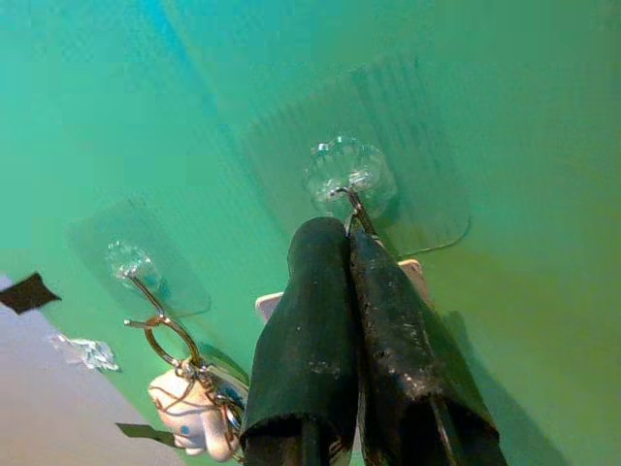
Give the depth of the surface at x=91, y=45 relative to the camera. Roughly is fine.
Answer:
0.12 meters
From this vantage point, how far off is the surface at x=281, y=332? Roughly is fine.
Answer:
0.06 meters
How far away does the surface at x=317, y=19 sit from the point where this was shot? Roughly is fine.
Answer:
0.09 meters
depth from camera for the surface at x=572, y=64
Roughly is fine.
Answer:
0.08 meters
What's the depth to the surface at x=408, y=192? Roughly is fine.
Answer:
0.11 meters
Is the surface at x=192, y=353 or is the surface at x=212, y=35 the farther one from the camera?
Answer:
The surface at x=192, y=353
